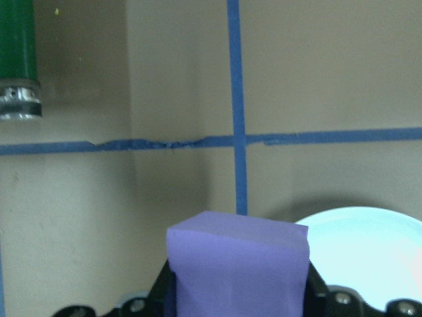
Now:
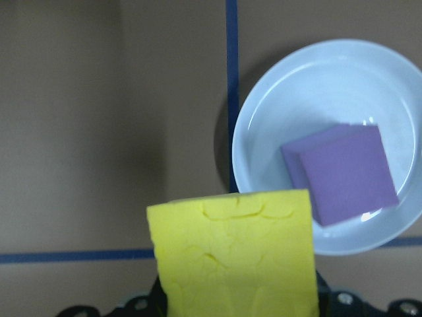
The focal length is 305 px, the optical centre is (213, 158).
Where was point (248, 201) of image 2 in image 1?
moved
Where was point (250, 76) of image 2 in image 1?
hidden
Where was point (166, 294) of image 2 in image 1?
on the gripper
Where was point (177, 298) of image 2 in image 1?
moved
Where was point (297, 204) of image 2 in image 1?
moved
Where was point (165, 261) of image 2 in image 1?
moved
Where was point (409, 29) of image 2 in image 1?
out of view
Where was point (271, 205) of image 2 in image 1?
moved
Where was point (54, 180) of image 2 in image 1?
out of view
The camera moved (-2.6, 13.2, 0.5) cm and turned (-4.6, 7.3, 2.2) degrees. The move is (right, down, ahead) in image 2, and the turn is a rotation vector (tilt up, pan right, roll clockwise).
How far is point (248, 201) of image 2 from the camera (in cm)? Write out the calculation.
Match in image 1: it moved, so can't triangulate
Depth by eye ≈ 11.0 cm
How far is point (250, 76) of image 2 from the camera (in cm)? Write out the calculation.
Match in image 1: hidden, so can't triangulate
Depth by eye ≈ 26.7 cm
